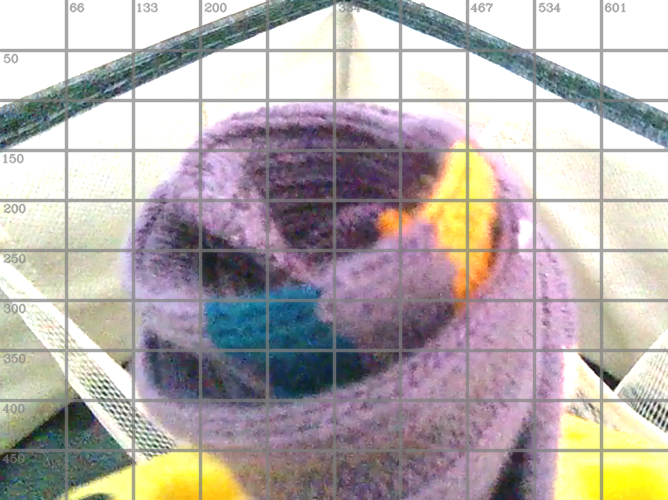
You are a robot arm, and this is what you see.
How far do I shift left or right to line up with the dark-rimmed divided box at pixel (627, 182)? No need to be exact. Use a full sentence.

The lateral shift required before the jaws line up with the dark-rimmed divided box at pixel (627, 182) is 61 millimetres to the right.

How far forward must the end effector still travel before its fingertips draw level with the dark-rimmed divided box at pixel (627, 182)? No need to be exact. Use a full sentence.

Measured along the approach axis, the fingertips are short of the dark-rimmed divided box at pixel (627, 182) by 77 millimetres.

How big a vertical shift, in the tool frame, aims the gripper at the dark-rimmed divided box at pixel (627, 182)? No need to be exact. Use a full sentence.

In the gripper frame, the dark-rimmed divided box at pixel (627, 182)'s up/down displacement from the approach line is 18 millimetres up.

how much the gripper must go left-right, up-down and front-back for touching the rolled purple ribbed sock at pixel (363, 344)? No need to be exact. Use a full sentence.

To bring the fingertips to the rolled purple ribbed sock at pixel (363, 344), the gripper must move 6 millimetres to the left, 39 millimetres up and 26 millimetres back.

